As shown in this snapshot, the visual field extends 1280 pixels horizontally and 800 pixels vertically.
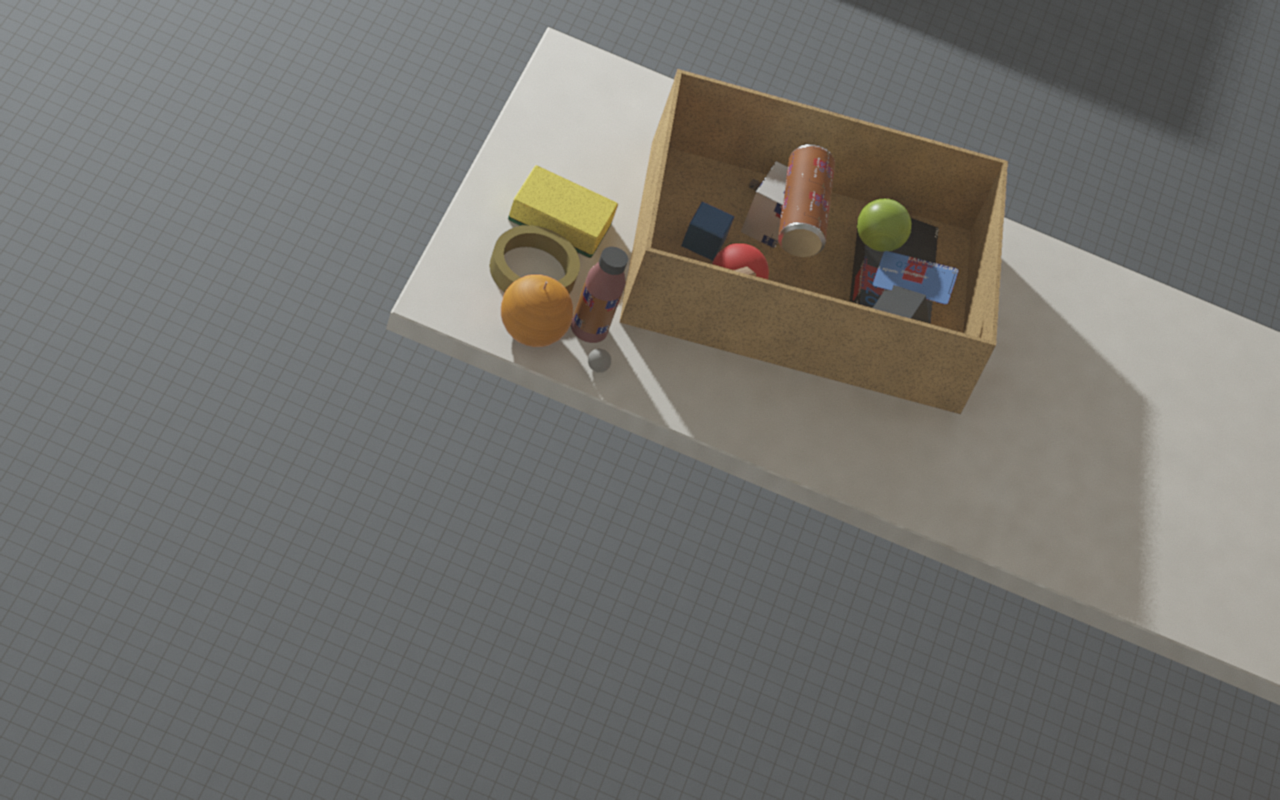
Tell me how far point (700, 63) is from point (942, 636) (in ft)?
3.694

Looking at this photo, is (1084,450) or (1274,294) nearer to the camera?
(1084,450)

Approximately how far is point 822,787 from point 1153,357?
78.8 cm

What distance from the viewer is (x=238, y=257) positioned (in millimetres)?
4296

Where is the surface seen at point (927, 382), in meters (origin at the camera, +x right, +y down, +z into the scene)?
(0.321, -0.020, 3.359)

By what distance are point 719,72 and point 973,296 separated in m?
1.424

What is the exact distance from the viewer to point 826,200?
133.54 inches

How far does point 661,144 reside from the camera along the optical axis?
341.5cm

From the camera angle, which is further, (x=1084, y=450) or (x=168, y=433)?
(x=168, y=433)

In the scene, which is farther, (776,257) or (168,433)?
(168,433)

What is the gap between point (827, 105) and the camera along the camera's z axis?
482.3cm

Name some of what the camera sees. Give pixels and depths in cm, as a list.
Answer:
- cube [707,231]: 341.6 cm
- box [767,208]: 344.7 cm

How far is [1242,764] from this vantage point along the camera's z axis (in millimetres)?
4154

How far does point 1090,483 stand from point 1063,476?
0.032 m

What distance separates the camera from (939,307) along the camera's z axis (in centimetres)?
348.9

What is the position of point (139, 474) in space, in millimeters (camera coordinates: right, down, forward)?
(-665, 99, 4002)

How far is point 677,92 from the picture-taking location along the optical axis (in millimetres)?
3439

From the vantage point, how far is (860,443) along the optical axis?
332.3 centimetres
